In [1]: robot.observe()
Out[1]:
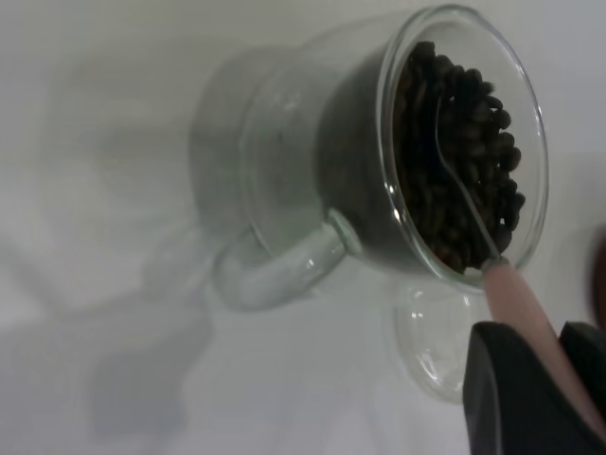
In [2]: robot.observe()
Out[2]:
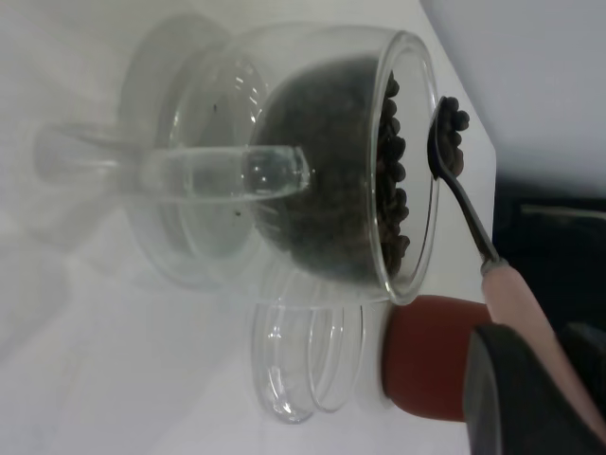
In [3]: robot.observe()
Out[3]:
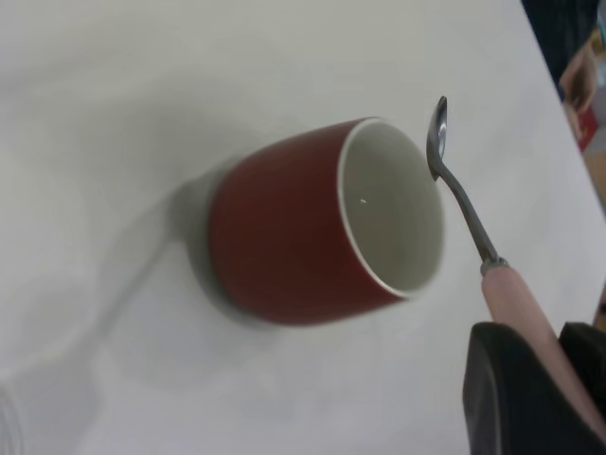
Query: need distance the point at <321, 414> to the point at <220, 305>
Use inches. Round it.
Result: 4 inches
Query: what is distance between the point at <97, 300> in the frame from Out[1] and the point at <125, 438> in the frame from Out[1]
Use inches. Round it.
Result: 2 inches
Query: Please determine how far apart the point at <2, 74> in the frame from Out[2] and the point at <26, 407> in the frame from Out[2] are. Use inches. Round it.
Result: 3 inches
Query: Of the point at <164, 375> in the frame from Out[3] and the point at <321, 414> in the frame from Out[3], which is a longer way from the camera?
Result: The point at <321, 414> in the frame from Out[3]
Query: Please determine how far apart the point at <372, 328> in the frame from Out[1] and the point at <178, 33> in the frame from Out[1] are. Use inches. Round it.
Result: 6 inches
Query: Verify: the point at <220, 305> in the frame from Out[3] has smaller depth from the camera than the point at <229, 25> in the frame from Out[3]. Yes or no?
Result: Yes
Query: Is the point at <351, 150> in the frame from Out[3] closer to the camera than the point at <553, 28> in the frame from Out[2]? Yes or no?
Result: Yes
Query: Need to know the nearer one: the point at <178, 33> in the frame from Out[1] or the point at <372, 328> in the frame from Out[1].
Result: The point at <178, 33> in the frame from Out[1]
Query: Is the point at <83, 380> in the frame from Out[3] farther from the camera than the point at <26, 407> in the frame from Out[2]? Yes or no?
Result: Yes
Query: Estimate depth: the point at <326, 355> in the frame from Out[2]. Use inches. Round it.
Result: 14 inches
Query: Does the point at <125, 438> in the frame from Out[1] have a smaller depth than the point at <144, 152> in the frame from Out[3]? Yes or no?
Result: Yes
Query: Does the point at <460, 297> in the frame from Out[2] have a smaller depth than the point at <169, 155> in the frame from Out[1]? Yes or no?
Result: No
